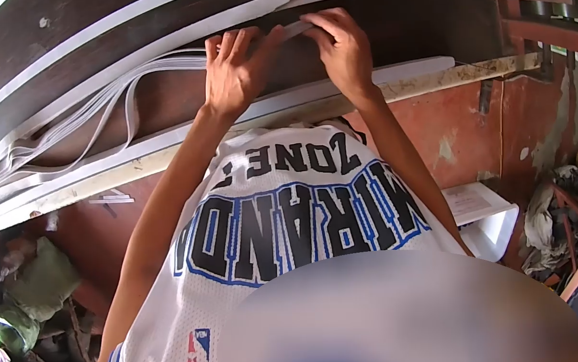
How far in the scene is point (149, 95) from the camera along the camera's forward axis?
422mm

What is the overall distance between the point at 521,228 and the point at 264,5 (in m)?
2.668

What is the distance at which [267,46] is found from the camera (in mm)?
373

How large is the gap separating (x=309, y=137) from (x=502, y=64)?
0.475m

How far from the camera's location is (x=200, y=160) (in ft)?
1.255

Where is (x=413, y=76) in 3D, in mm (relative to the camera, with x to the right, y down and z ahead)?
(219, -179, 458)

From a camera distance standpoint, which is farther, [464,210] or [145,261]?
[464,210]

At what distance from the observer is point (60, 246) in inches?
58.09

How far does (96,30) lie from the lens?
0.353 meters

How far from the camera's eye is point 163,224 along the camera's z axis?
341mm

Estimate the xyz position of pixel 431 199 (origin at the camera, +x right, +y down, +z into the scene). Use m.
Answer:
(0.192, 0.026, 0.365)

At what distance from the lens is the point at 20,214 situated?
1.664 feet

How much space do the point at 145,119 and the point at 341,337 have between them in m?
0.434

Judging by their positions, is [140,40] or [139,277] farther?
[140,40]

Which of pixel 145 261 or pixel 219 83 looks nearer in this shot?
pixel 145 261

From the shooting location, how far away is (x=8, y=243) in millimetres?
1253

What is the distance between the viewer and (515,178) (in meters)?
1.694

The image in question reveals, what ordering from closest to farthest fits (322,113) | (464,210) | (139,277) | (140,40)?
1. (139,277)
2. (140,40)
3. (322,113)
4. (464,210)

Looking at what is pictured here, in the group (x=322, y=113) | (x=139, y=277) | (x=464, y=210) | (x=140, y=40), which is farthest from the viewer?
(x=464, y=210)

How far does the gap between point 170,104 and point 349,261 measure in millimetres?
366

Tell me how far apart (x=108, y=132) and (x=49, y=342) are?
2320mm

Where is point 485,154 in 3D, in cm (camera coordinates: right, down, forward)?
(123.7, -15.1, 154.5)

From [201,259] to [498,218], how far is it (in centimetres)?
186.2
